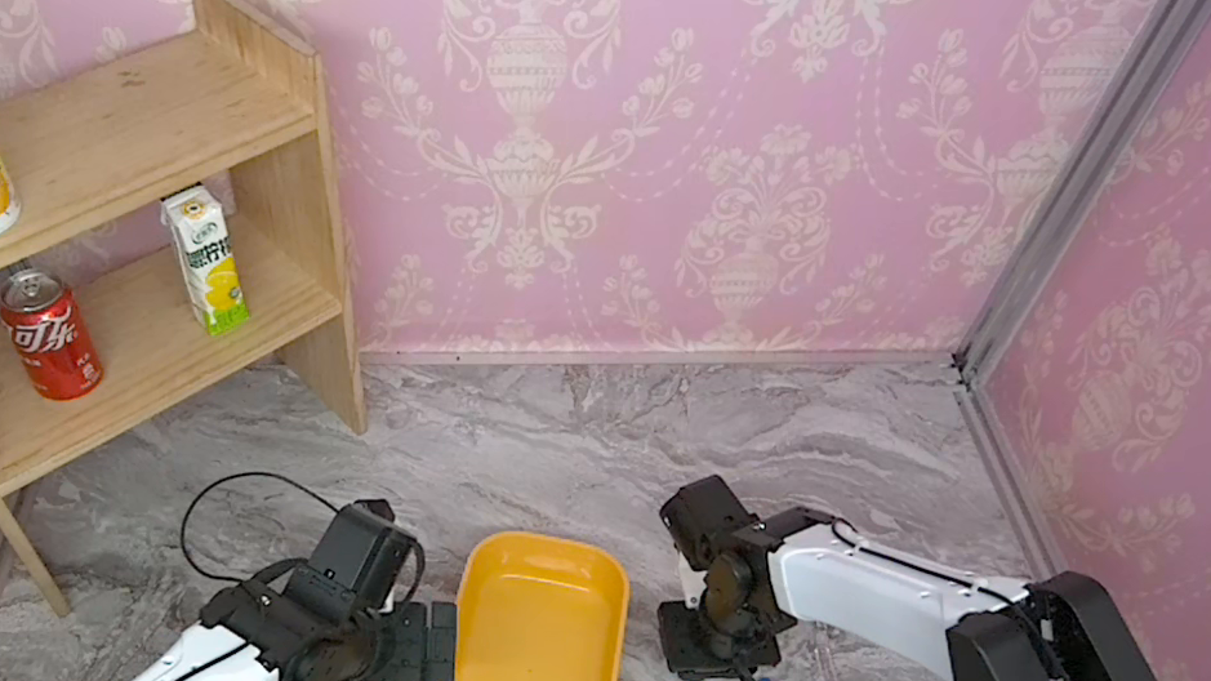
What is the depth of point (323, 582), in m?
0.653
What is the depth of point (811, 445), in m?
1.144
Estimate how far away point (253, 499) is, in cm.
109.4
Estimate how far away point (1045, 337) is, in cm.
113.0
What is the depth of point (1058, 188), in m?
1.055
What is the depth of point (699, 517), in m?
0.798
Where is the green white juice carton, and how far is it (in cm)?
(196, 221), 86.7 cm
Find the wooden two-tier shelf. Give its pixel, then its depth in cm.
(43, 266), 115.6 cm
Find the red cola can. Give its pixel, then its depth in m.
(41, 311), 0.821 m
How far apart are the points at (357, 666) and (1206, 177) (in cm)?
89.5
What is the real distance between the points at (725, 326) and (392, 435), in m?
0.451
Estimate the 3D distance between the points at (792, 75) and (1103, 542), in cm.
59.8
